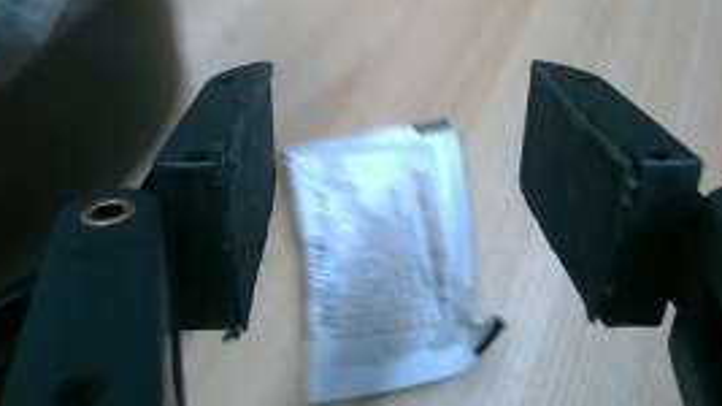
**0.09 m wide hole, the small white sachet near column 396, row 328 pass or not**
Yes.

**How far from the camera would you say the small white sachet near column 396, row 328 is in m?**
Approx. 0.139 m.

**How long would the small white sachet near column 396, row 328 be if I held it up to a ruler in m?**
Approx. 0.066 m.

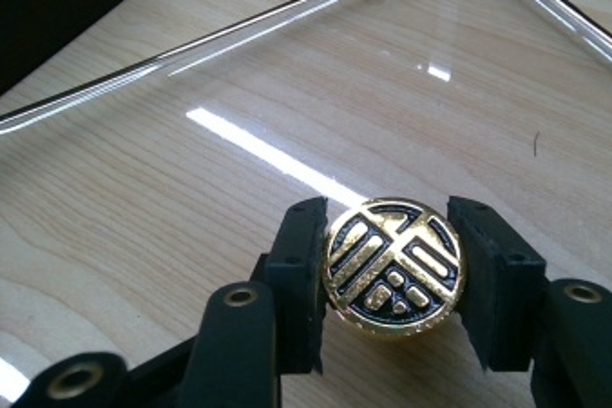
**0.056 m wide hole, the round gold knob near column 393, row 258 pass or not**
Yes.

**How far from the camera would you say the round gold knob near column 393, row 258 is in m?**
Approx. 0.079 m.

